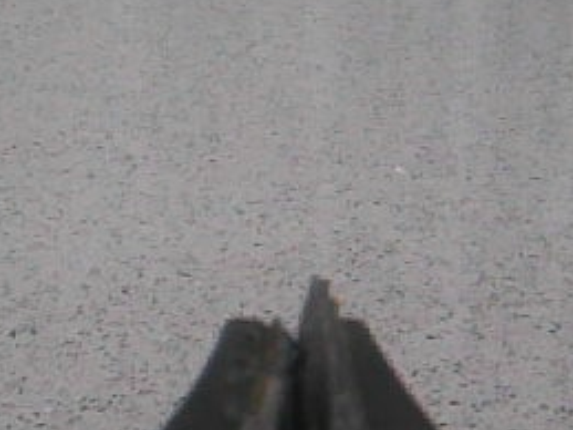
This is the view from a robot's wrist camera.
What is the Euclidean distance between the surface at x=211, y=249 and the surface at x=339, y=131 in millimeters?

115 millimeters

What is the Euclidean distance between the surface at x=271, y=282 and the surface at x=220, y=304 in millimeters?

23 millimeters

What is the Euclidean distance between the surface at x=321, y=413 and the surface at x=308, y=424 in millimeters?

6 millimeters

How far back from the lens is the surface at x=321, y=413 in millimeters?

103 millimeters

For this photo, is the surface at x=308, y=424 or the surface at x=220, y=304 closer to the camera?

the surface at x=308, y=424

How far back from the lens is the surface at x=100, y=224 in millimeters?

454 millimeters

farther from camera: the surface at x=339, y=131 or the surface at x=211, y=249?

the surface at x=339, y=131

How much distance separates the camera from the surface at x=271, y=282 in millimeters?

419 millimeters

